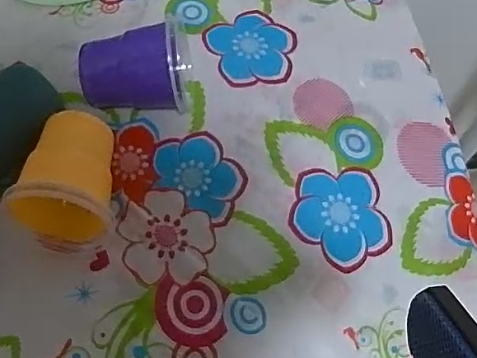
The purple cup at pixel (139, 70) is where the orange cup at pixel (61, 193) has to end up. Which way does it move, left or right?
Right
Answer up or down. In the frame, which way is the orange cup at pixel (61, 193) from the purple cup at pixel (139, 70)?
Down
